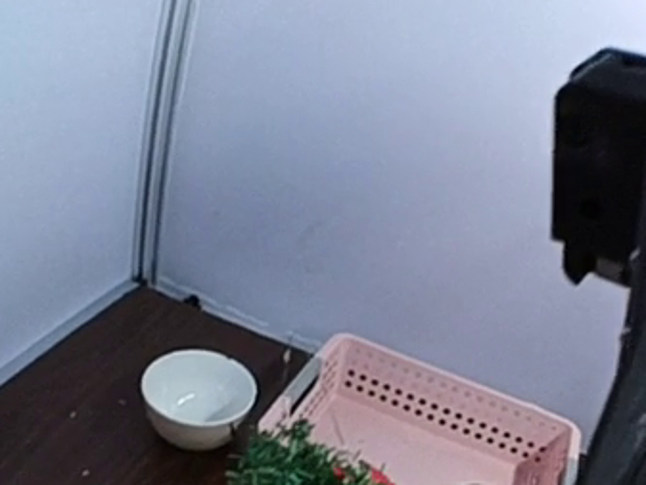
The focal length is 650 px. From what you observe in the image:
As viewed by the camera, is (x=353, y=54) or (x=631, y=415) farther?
(x=353, y=54)

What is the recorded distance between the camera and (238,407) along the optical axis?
0.649 metres

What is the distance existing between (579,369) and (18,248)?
0.697 m

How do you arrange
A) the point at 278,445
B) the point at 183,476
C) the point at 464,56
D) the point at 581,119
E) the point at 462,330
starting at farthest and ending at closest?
the point at 462,330, the point at 464,56, the point at 183,476, the point at 278,445, the point at 581,119

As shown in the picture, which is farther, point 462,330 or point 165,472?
point 462,330

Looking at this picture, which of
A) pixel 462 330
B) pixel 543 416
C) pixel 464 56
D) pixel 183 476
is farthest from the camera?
pixel 462 330

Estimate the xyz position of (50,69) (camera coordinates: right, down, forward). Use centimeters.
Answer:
(-29.7, -19.1, 65.0)

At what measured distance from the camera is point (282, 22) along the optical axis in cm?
76.8

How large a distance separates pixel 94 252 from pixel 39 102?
0.243 metres

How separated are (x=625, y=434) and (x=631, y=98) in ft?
0.218

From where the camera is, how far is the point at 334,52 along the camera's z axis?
75.6 cm

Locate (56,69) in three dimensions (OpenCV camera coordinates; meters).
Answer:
(-0.293, -0.192, 0.657)

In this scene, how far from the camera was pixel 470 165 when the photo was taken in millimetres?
738

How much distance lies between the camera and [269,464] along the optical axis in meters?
0.262

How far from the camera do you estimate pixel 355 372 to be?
737 mm

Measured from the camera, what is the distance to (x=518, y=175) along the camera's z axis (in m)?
0.719

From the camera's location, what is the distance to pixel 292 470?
263 millimetres

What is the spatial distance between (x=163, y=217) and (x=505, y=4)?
543 millimetres

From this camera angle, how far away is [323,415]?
712 mm

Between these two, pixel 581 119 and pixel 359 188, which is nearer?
pixel 581 119

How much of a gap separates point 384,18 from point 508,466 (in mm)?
537

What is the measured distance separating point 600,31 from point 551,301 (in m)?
0.330

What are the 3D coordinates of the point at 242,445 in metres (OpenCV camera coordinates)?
(-0.088, 0.209, 0.651)
